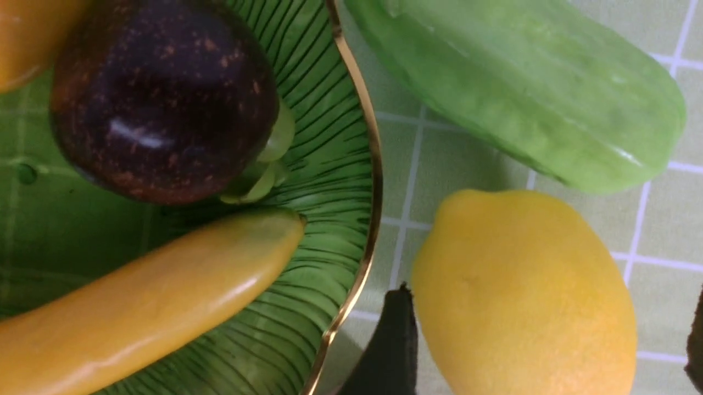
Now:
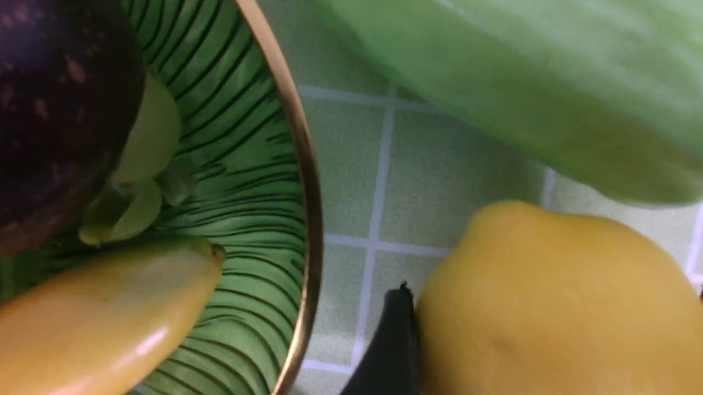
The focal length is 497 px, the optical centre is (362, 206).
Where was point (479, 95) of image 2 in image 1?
[484, 112]
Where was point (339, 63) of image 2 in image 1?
[386, 94]
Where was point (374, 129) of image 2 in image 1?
[408, 140]
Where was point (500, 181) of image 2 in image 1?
[496, 180]
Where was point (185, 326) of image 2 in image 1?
[281, 266]
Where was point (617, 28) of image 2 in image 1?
[568, 73]
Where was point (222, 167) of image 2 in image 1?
[306, 161]
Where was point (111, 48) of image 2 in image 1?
[268, 76]
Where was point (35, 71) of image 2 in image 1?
[240, 85]
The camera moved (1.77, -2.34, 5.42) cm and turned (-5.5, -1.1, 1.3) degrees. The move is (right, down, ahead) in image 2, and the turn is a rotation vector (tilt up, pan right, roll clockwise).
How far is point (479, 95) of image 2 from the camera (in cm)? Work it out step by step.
In image 1: (484, 112)
Lens distortion: small
Corrected for the turn = (484, 112) rotated by (5.5, 1.1, -1.3) degrees = (494, 58)
Parallax in y = 58 - 95 = -37 px
Pixels from centre = 58 - 206 = -148 px
Depth = (focal length * move down - pixels from centre * move ahead) / parallax = (497 * (-2.34) - (-148) * 5.42) / (-37) = (-1162.98 - (-802.16)) / (-37) = -360.82 / (-37) = 9.8 cm
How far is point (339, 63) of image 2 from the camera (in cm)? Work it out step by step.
In image 1: (386, 94)
Lens distortion: small
Corrected for the turn = (386, 94) rotated by (5.5, 1.1, -1.3) degrees = (393, 42)
Parallax in x = 393 - 339 = 54 px
Pixels from centre = 393 - 362 = 31 px
Depth = (focal length * move right - pixels from centre * move ahead) / parallax = (497 * 1.77 - 31 * 5.42) / 54 = (879.69 - 168.02) / 54 = 711.67 / 54 = 13.2 cm
